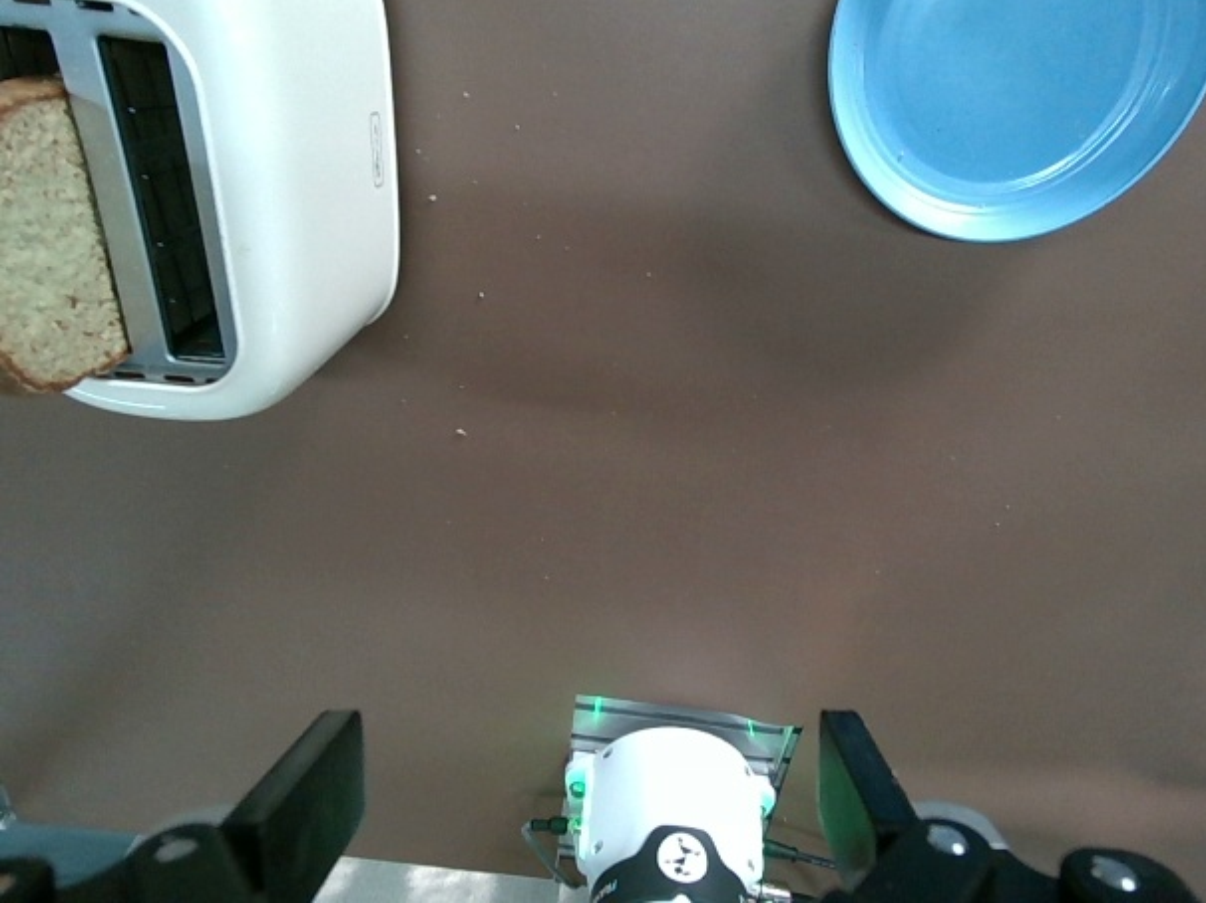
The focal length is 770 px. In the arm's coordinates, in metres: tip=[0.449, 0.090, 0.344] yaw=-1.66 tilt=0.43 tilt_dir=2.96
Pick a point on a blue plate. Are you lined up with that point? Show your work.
Blue plate: pixel (1015, 86)
Going straight down, the gripper lands at: (649, 248)
Offset right in the image ≈ 0.202 m
Offset up in the image ≈ 0.090 m
Image right, in the arm's axes = (cos(yaw), sin(yaw)) = (cos(-1.66), sin(-1.66)) = (-0.089, -0.996)
Image up, in the arm's axes = (-sin(yaw), cos(yaw)) = (0.996, -0.089)
Move = offset right × image right + offset up × image up = 0.202 × (-0.089, -0.996) + 0.090 × (0.996, -0.089) = (0.072, -0.209) m
Target = tip + move = (0.449, 0.090) + (0.072, -0.209) = (0.521, -0.119) m
Distance to move = √(0.072² + (-0.209)²) = 0.221 m
Lined up (within 0.02 m)? 0.221 ≥ 0.02, so no
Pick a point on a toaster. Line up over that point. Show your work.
Toaster: pixel (223, 72)
Going straight down, the gripper lands at: (649, 248)
Offset right in the image ≈ -0.151 m
Offset up in the image ≈ 0.114 m
Image right, in the arm's axes = (cos(yaw), sin(yaw)) = (cos(-1.66), sin(-1.66)) = (-0.089, -0.996)
Image up, in the arm's axes = (-sin(yaw), cos(yaw)) = (0.996, -0.089)
Move = offset right × image right + offset up × image up = -0.151 × (-0.089, -0.996) + 0.114 × (0.996, -0.089) = (0.127, 0.140) m
Target = tip + move = (0.449, 0.090) + (0.127, 0.140) = (0.576, 0.230) m
Distance to move = √(0.127² + 0.140²) = 0.189 m
Lined up before moving (within 0.02 m)? 0.189 ≥ 0.02, so no
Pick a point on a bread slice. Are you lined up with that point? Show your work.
Bread slice: pixel (64, 337)
Going straight down, the gripper lands at: (649, 248)
Offset right in the image ≈ -0.224 m
Offset up in the image ≈ 0.023 m (measured parallel to the ground, though from here the point appears below the landing spot)
Image right, in the arm's axes = (cos(yaw), sin(yaw)) = (cos(-1.66), sin(-1.66)) = (-0.089, -0.996)
Image up, in the arm's axes = (-sin(yaw), cos(yaw)) = (0.996, -0.089)
Move = offset right × image right + offset up × image up = -0.224 × (-0.089, -0.996) + 0.023 × (0.996, -0.089) = (0.043, 0.221) m
Target = tip + move = (0.449, 0.090) + (0.043, 0.221) = (0.492, 0.311) m
Distance to move = √(0.043² + 0.221²) = 0.225 m
Lined up (within 0.02 m)? 0.225 ≥ 0.02, so no
